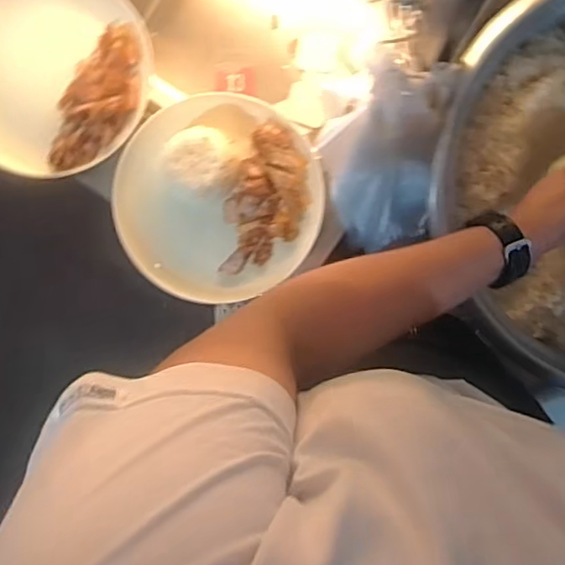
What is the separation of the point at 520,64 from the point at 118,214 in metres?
0.449

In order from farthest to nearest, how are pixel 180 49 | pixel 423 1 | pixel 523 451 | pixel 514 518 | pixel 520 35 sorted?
1. pixel 180 49
2. pixel 520 35
3. pixel 423 1
4. pixel 523 451
5. pixel 514 518

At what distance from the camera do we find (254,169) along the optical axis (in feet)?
2.079

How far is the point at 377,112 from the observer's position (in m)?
0.529

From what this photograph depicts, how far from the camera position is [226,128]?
25.51 inches

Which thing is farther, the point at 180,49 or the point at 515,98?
the point at 180,49

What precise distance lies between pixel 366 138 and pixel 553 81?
0.200m

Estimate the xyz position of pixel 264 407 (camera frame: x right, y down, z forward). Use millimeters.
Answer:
(-8, 58, 290)

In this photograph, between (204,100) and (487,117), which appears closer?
(487,117)

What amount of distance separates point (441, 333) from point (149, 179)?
35.3 cm

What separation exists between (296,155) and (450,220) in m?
0.180

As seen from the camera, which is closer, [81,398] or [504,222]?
[81,398]

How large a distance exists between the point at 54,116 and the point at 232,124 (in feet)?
0.624

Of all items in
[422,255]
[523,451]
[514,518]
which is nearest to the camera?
[514,518]

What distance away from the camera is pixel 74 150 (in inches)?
25.77

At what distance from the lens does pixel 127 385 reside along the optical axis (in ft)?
1.010

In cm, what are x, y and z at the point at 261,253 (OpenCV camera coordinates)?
(-2.1, -3.3, 64.9)

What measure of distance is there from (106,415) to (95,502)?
7.2 centimetres

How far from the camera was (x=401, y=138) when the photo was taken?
0.558 metres

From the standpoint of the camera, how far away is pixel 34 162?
2.132 feet

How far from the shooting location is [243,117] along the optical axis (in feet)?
2.100

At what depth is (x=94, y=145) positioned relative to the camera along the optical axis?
0.658 meters

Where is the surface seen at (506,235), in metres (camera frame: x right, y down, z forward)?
(0.178, -0.037, 0.450)
